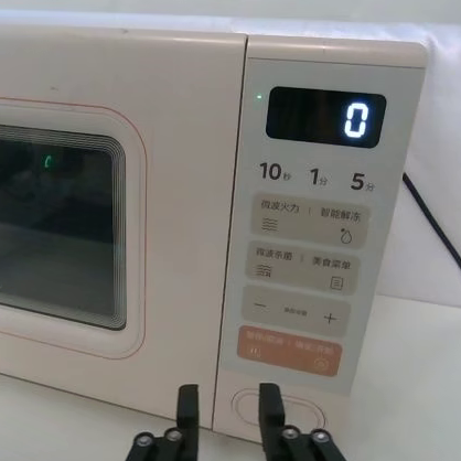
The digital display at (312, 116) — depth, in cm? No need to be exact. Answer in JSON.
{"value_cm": 21}
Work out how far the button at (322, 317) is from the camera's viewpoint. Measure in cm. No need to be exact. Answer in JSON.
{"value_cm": 24}
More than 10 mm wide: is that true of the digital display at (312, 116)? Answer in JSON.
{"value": true}
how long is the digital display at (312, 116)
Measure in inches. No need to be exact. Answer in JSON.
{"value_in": 2}
